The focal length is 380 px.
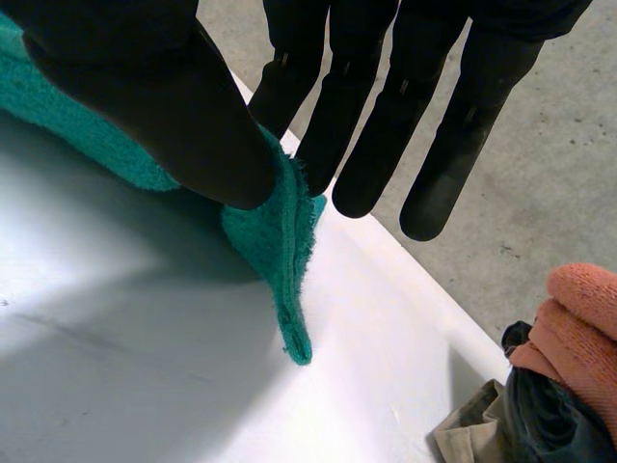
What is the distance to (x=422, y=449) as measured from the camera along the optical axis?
243mm

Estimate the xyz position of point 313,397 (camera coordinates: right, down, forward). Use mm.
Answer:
(5, 94, 210)

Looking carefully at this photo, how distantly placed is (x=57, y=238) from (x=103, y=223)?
2.8 centimetres

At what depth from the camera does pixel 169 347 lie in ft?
0.56

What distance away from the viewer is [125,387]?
0.474 feet

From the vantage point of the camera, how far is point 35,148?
205 mm

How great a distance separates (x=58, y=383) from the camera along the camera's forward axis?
130 mm

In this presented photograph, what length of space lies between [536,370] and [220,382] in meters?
0.20

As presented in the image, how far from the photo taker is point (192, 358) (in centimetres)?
17.5

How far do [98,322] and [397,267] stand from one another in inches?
15.83

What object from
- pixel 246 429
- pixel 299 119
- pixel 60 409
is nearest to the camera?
pixel 60 409

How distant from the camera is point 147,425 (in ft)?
0.46

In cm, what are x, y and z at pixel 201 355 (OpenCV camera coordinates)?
(-4.9, 6.0, 17.9)

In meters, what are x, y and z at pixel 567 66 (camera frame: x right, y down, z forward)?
(0.340, -0.210, 0.487)

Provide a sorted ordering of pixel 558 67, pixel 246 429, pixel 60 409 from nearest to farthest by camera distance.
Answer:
pixel 60 409 < pixel 246 429 < pixel 558 67

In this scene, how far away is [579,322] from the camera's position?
0.24 meters

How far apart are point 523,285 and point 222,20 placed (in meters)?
0.65

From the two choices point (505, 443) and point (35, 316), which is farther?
point (505, 443)

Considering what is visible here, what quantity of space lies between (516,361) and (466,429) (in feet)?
0.23

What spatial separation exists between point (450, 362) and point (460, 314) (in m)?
0.18

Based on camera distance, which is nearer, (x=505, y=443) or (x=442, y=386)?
(x=505, y=443)

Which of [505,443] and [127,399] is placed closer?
[127,399]

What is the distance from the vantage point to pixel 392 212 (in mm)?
602
